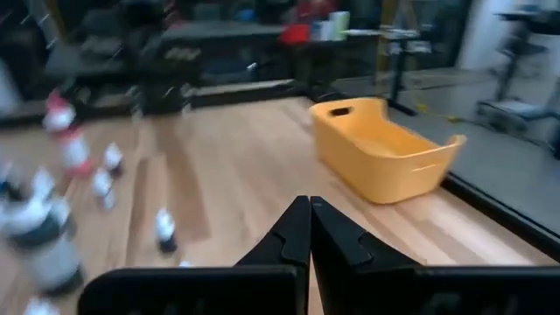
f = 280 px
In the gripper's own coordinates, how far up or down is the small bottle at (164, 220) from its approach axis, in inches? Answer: 3.9in down.
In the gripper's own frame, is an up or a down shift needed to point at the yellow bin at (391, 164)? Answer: Down.
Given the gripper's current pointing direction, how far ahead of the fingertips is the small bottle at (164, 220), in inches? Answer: 5.7in.
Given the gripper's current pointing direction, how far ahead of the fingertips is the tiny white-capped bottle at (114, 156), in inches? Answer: 11.4in.
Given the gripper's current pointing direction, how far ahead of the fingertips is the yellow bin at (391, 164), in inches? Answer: 7.9in.
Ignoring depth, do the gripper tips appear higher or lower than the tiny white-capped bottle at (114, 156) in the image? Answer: Lower.
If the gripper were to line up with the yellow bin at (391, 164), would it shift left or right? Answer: Right.
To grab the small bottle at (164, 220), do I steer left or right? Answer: Left.
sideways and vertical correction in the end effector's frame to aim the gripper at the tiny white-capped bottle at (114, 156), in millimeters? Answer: 260mm to the left, 85mm down.
